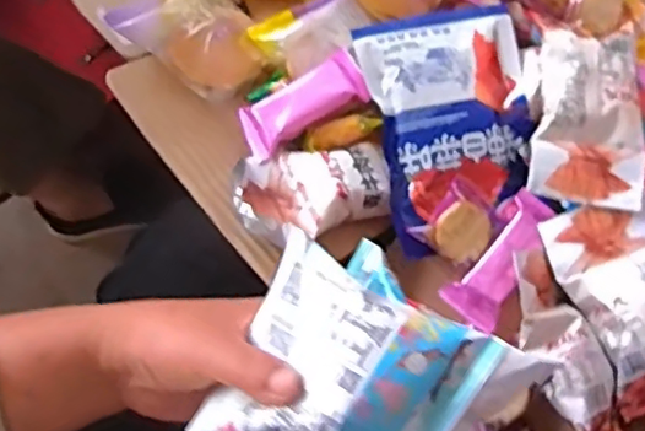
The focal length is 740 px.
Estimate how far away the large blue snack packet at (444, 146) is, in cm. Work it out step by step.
Edges: (383, 22), (434, 253)
Real size: about 17.0 cm
Size in the image = sqrt((434 - 383)^2 + (253 - 22)^2) = 237 px
Distance = focal length * real size / size in the image = 740 * 17.0 / 237 = 53.1 cm
